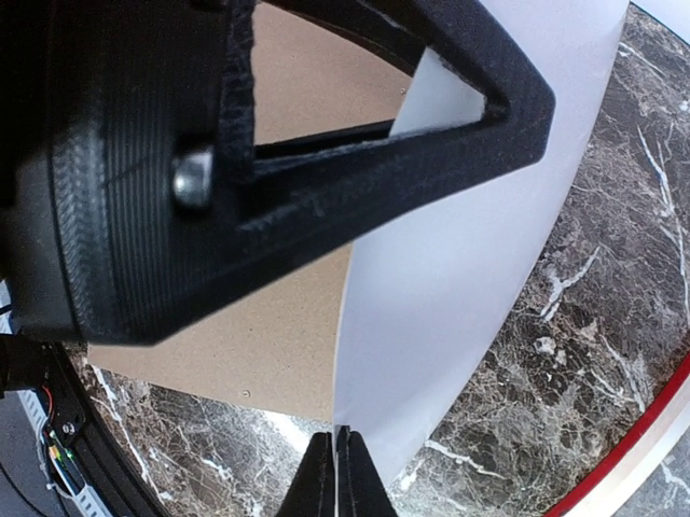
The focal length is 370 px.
Estimate depth: the surface at x=589, y=392. (Unit: centimetres)
20.6 cm.
Report the depth value at the surface at x=569, y=330. (Unit: centimetres)
21.9 cm.
Which is closest to the camera between the surface at x=585, y=220 and the surface at x=128, y=435?
The surface at x=585, y=220.
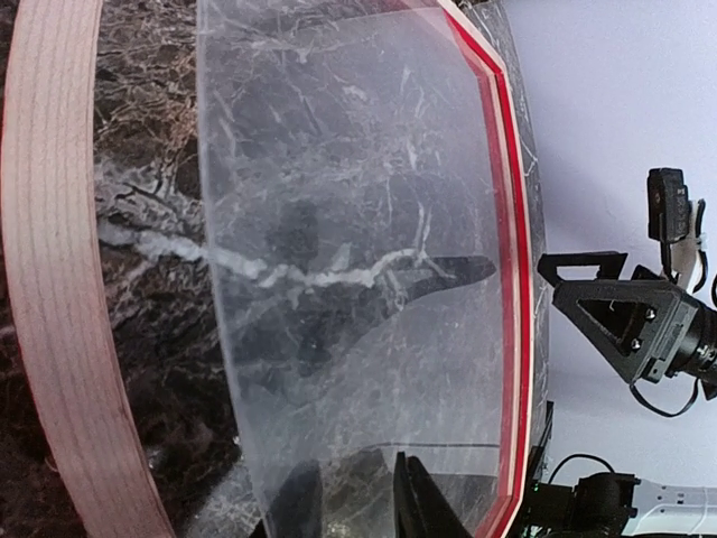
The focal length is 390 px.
Estimate depth: the surface at x=355, y=377. (Unit: centimetres)
13.9 cm.
Report the depth value at the surface at x=210, y=452. (Unit: centimetres)
8.9 cm.
Which is closest to the camera between the surface at x=541, y=20 and the surface at x=141, y=246?
The surface at x=141, y=246.
